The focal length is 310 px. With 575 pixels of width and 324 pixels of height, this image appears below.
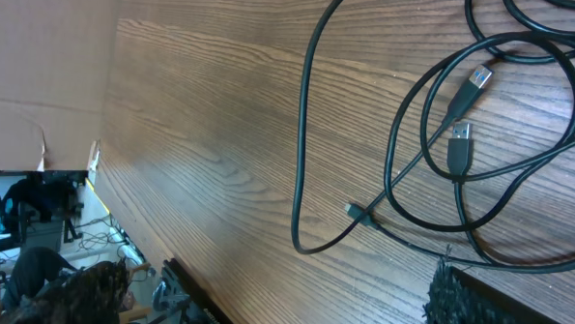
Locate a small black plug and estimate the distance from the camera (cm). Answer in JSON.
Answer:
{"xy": [358, 213], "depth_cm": 30.3}

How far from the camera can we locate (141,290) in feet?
7.50

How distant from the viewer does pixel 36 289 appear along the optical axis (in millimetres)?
1738

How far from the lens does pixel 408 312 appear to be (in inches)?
10.98

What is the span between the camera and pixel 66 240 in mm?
3465

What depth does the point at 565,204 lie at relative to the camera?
8.35 inches

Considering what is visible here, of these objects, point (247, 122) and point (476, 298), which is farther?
point (247, 122)

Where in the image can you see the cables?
(301,136)

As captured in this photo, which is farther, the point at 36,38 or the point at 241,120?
the point at 36,38

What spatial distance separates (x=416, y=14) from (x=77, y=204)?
166.22 inches

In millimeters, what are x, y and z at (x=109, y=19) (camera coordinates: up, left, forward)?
(319, 399, 690)

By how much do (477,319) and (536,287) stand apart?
0.20 meters

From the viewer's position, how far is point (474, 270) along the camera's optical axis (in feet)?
0.81

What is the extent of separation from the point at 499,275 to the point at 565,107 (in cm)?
12.6

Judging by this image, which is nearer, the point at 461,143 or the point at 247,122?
the point at 461,143

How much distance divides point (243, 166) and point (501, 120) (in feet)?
0.95

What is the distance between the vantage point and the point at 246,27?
1.364 ft

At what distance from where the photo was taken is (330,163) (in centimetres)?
33.1

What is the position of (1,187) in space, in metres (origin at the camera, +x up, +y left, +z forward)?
(-0.279, 3.172, 3.367)
